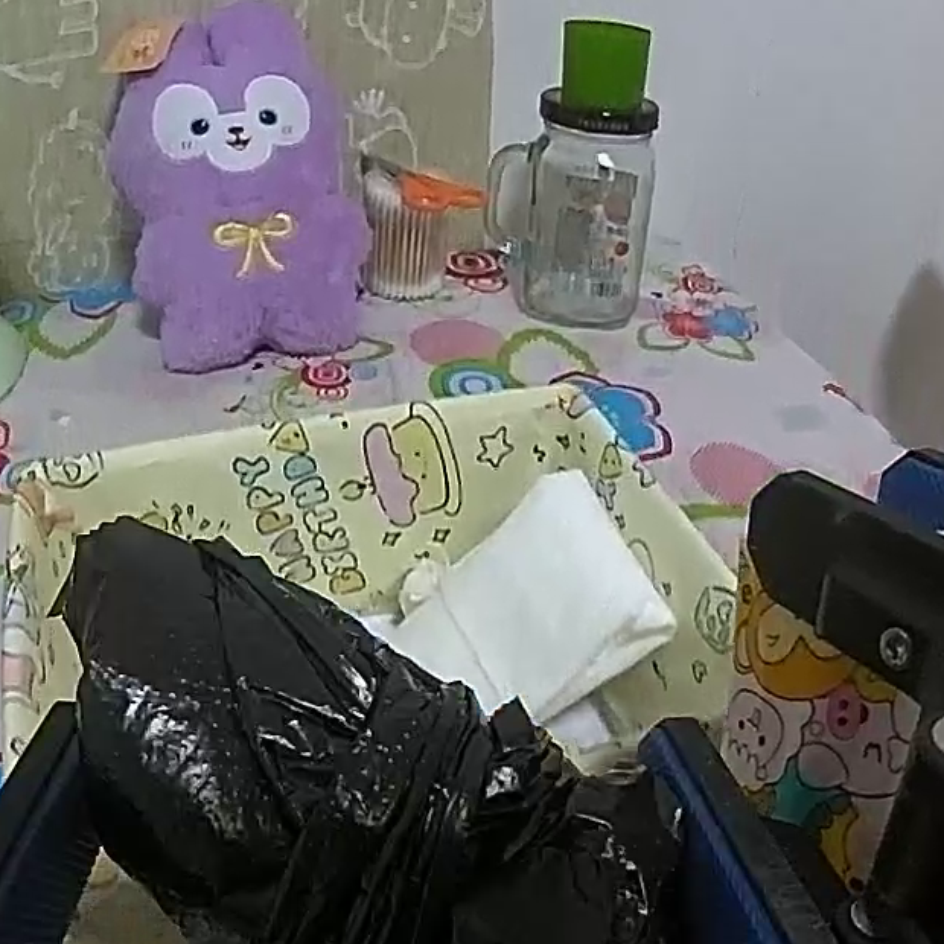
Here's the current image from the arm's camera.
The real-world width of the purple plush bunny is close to five inches.
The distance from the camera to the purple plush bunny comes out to twenty inches.
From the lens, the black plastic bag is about three inches away.
